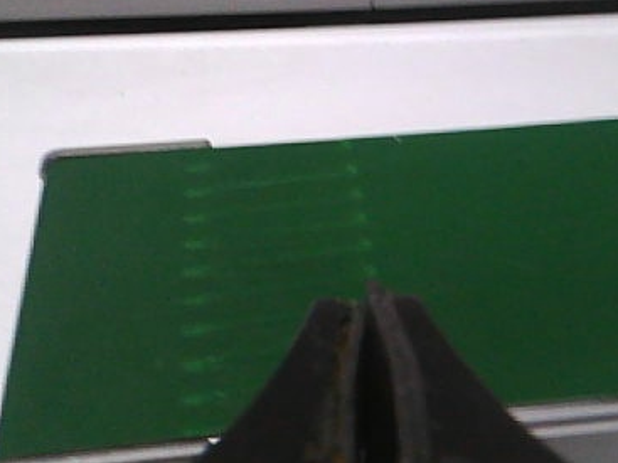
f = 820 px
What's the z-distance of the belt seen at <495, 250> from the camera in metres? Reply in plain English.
The belt seen at <495, 250> sits 0.358 m from the camera.
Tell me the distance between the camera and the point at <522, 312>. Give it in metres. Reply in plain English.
Seen from the camera, the point at <522, 312> lies at a depth of 0.337 m.
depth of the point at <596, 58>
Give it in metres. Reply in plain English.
The estimated depth of the point at <596, 58> from the camera is 0.546 m.
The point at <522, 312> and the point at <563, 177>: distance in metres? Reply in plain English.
The point at <563, 177> lies at a distance from the point at <522, 312> of about 0.082 m.
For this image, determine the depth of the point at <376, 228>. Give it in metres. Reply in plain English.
The point at <376, 228> appears at a camera distance of 0.368 m.
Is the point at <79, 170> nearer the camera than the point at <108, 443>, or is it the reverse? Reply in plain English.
Out of the point at <79, 170> and the point at <108, 443>, closest to the camera is the point at <108, 443>.
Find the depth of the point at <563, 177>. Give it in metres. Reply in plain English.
The depth at the point at <563, 177> is 0.384 m.
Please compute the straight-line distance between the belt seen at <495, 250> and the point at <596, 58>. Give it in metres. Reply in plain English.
The straight-line distance between the belt seen at <495, 250> and the point at <596, 58> is 0.254 m.
